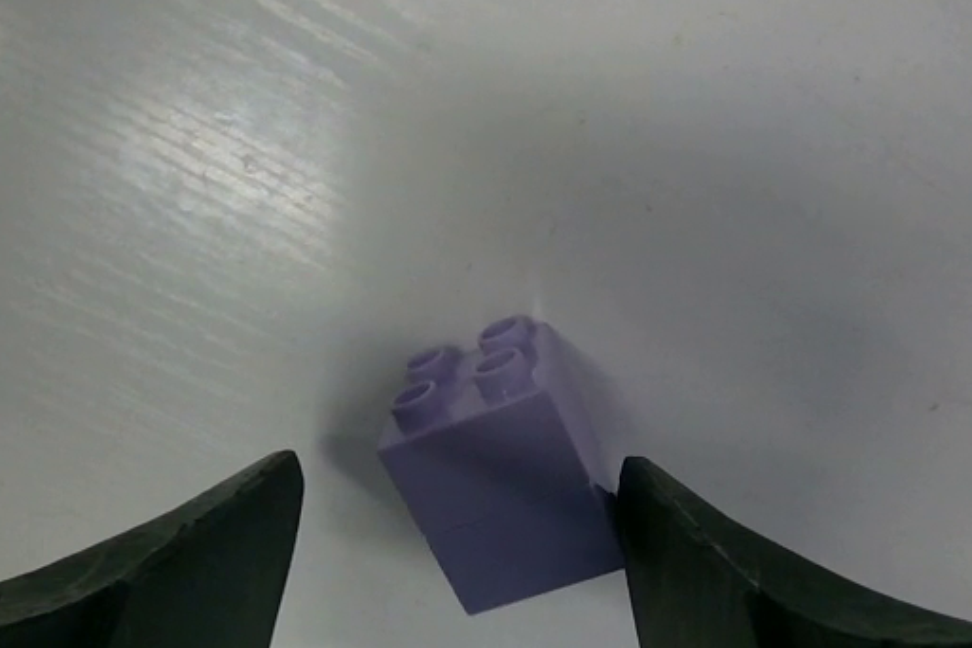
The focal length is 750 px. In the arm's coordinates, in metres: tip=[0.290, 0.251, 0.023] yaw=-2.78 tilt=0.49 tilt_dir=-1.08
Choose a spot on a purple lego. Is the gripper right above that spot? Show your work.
Purple lego: pixel (491, 457)
Where the gripper would land: (455, 470)
Offset right in the picture ~ 0.008 m
Offset up in the picture ~ 0.014 m
Picture right, in the arm's axes = (cos(yaw), sin(yaw)) = (cos(-2.78), sin(-2.78)) = (-0.935, -0.354)
Picture up, in the arm's axes = (-sin(yaw), cos(yaw)) = (0.354, -0.935)
Move = offset right * picture right + offset up * picture up = 0.008 * (-0.935, -0.354) + 0.014 * (0.354, -0.935) = (-0.003, -0.016) m
Target = tip + move = (0.290, 0.251) + (-0.003, -0.016) = (0.287, 0.235) m
Length of the move = sqrt((-0.003)**2 + (-0.016)**2) = 0.016 m
Lined up (within 0.02 m)? 0.016 < 0.02, so yes
